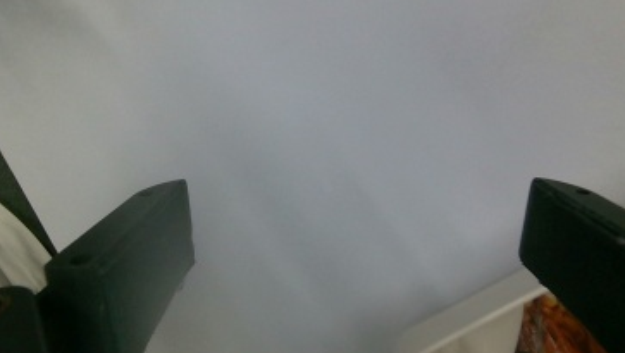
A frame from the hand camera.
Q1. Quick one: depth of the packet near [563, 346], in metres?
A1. 0.230

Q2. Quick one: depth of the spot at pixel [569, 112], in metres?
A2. 0.235

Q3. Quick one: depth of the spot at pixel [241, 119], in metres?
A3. 0.255

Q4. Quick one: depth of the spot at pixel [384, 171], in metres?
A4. 0.247

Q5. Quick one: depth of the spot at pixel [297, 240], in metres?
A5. 0.254

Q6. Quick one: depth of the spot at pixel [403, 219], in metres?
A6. 0.247

